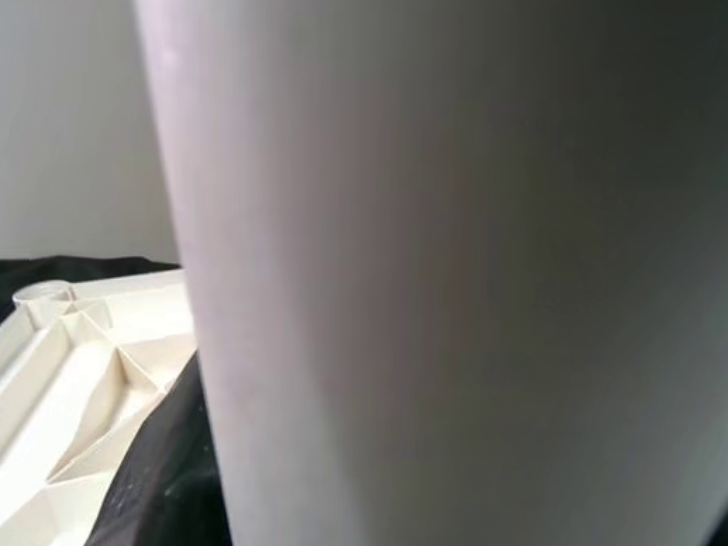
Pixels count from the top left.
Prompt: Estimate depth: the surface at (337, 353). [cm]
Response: About 6.7 centimeters.

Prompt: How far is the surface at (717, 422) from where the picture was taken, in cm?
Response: About 6.7 centimeters.

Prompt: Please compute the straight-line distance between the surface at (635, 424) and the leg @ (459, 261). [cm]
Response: About 2.6 centimeters.

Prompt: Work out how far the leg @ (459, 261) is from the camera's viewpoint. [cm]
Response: About 6.7 centimeters.

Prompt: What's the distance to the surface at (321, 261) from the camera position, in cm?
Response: About 6.9 centimeters.

